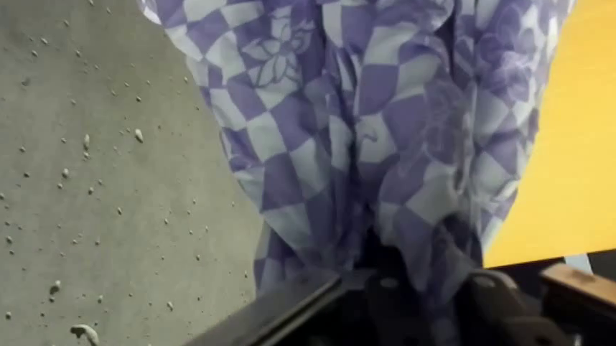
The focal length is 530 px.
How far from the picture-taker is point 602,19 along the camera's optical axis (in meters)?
0.568

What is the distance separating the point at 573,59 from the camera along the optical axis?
61.4 cm

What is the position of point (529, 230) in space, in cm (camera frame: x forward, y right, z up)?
(93.9, 40.0, -10.5)

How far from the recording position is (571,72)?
0.631 m

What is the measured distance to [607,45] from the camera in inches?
23.47

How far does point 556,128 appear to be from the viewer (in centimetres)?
71.2

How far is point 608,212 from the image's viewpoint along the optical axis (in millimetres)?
884

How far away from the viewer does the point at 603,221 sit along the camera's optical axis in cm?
90.6

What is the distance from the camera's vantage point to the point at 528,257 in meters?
1.024

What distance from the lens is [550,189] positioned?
83.1 cm

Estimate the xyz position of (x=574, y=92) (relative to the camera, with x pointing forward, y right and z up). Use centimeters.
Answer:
(65.7, 33.2, 9.9)
